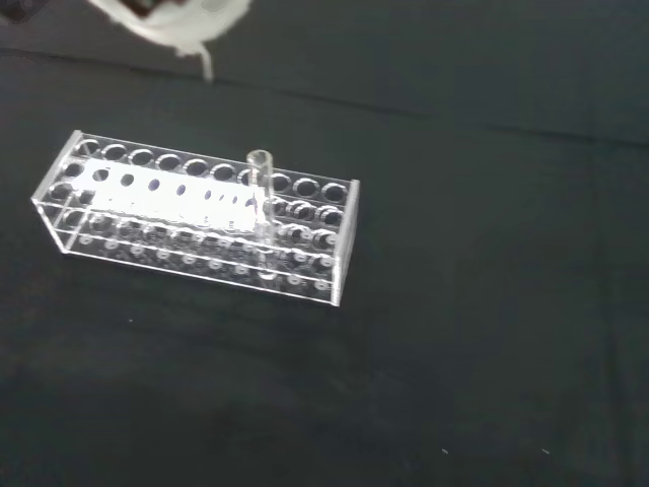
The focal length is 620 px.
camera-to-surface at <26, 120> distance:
25.7 in
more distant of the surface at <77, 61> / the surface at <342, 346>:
The surface at <77, 61>
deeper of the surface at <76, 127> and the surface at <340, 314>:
The surface at <76, 127>
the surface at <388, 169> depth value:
24.9 in
